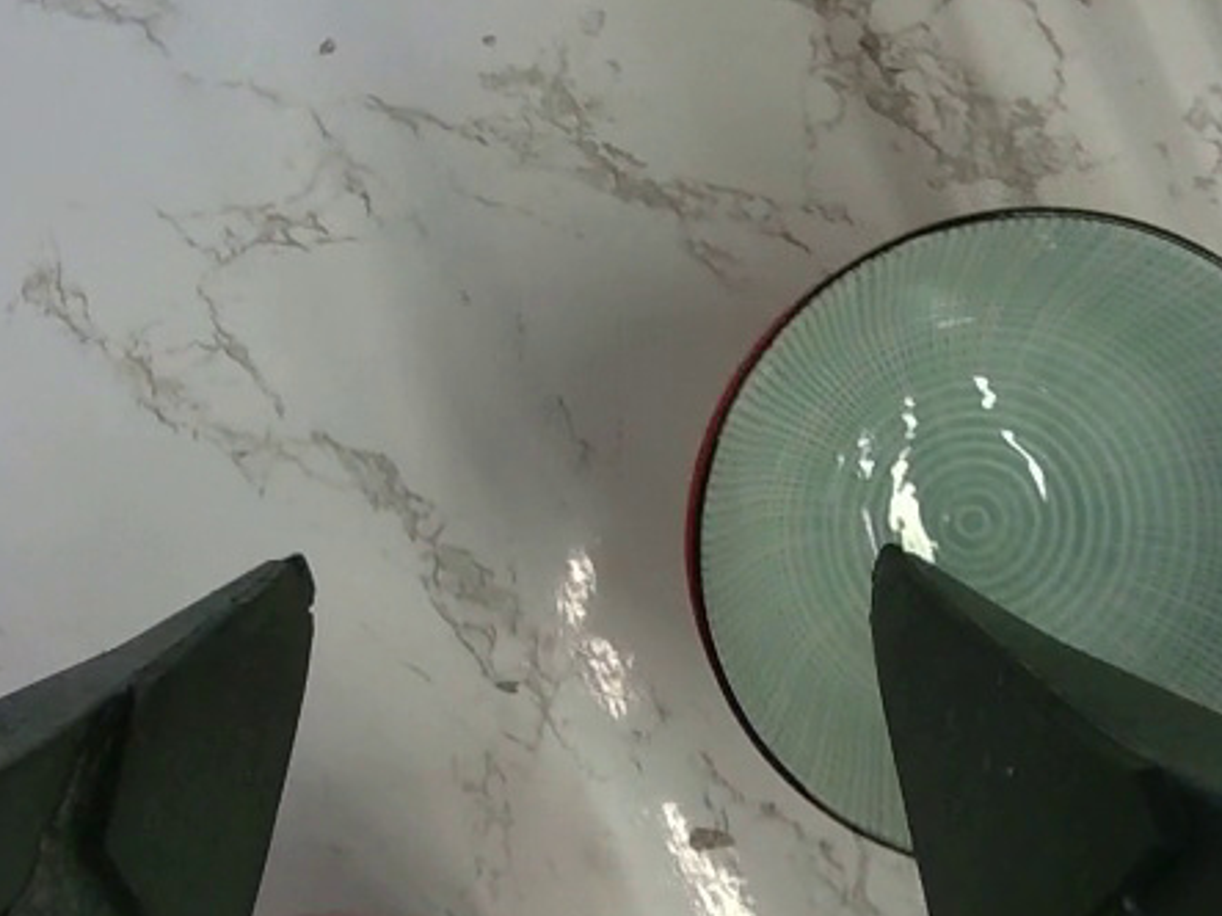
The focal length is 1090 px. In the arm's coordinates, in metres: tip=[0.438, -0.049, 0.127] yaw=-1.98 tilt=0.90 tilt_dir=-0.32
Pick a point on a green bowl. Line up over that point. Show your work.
Green bowl: at (1046, 398)
Spot straight below the gripper: (649, 529)
Offset right in the picture ~ 0.080 m
Offset up in the picture ~ 0.028 m
Picture right, in the arm's axes = (cos(yaw), sin(yaw)) = (cos(-1.98), sin(-1.98)) = (-0.398, -0.917)
Picture up, in the arm's axes = (-sin(yaw), cos(yaw)) = (0.917, -0.398)
Move = offset right * picture right + offset up * picture up = 0.080 * (-0.398, -0.917) + 0.028 * (0.917, -0.398) = (-0.006, -0.085) m
Target = tip + move = (0.438, -0.049) + (-0.006, -0.085) = (0.432, -0.134) m
Length of the move = sqrt((-0.006)**2 + (-0.085)**2) = 0.085 m
Lined up before moving (within 0.02 m)? 0.085 >= 0.02, so no
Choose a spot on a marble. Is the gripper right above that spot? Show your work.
Marble: at (233, 175)
Spot straight below the gripper: (649, 529)
Offset right in the picture ~ -0.100 m
Offset up in the picture ~ 0.088 m
Picture right, in the arm's axes = (cos(yaw), sin(yaw)) = (cos(-1.98), sin(-1.98)) = (-0.398, -0.917)
Picture up, in the arm's axes = (-sin(yaw), cos(yaw)) = (0.917, -0.398)
Move = offset right * picture right + offset up * picture up = -0.100 * (-0.398, -0.917) + 0.088 * (0.917, -0.398) = (0.120, 0.057) m
Target = tip + move = (0.438, -0.049) + (0.120, 0.057) = (0.558, 0.008) m
Length of the move = sqrt(0.120**2 + 0.057**2) = 0.133 m
Lined up (within 0.02 m)? 0.133 >= 0.02, so no
